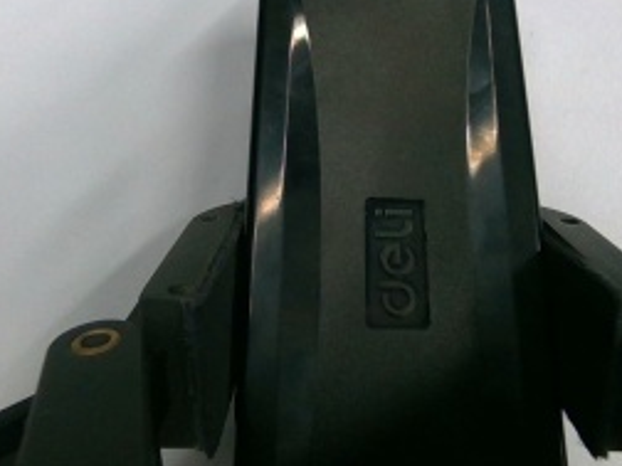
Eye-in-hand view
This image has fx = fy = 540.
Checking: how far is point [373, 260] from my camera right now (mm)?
About 78 millimeters.
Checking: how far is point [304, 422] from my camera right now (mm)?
About 74 millimeters.
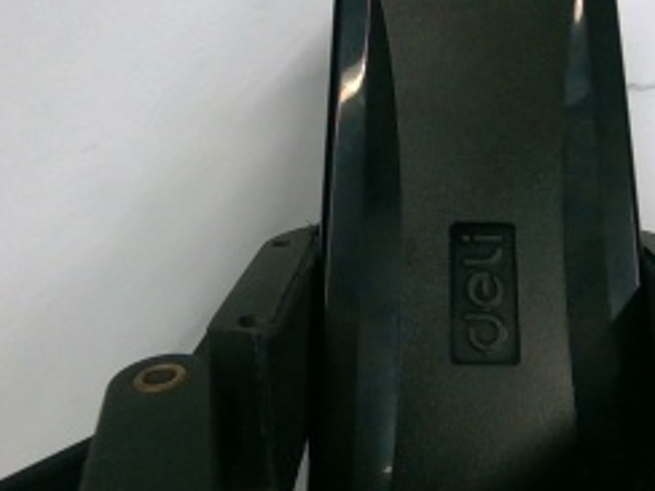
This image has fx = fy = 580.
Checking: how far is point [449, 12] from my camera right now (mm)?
About 86 millimeters.
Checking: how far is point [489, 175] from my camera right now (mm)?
About 79 millimeters.
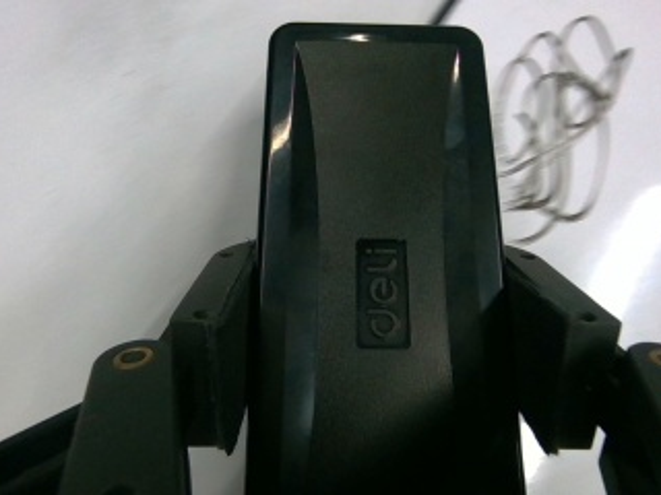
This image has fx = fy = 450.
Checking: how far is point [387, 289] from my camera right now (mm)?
About 78 millimeters.
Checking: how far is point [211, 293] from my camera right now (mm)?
About 73 millimeters.
